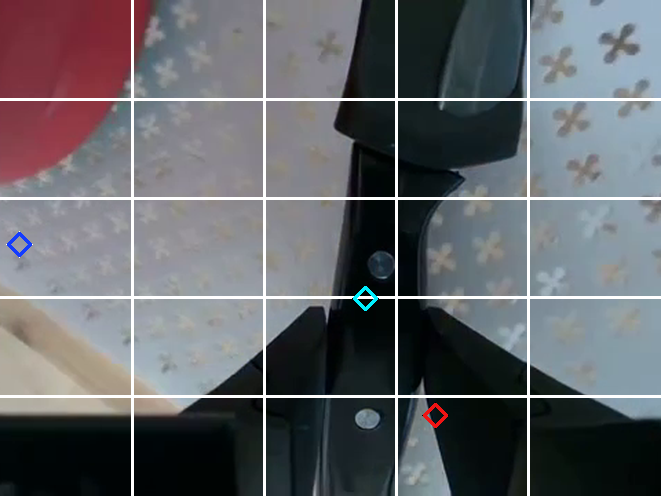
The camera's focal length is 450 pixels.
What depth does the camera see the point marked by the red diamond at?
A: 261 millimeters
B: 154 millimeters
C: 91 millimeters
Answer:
C
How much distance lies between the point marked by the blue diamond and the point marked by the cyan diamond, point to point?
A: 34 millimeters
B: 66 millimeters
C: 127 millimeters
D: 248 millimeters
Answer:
C
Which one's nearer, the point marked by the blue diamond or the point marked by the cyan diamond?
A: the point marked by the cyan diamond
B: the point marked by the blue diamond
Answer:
A
